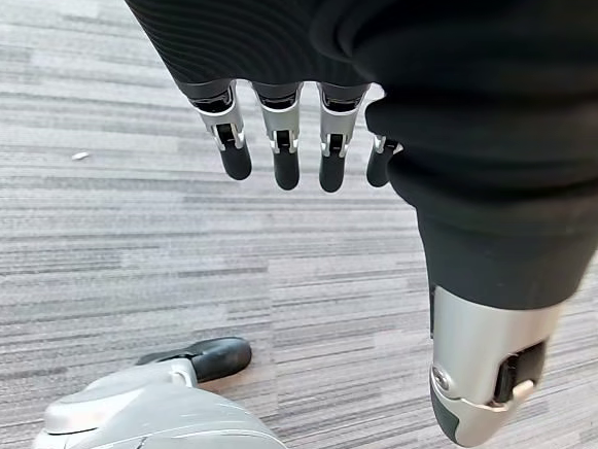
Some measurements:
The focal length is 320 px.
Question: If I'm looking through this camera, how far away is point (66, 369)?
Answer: 494 millimeters

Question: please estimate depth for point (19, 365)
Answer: 479 millimeters

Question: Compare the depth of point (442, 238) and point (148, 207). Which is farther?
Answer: point (148, 207)

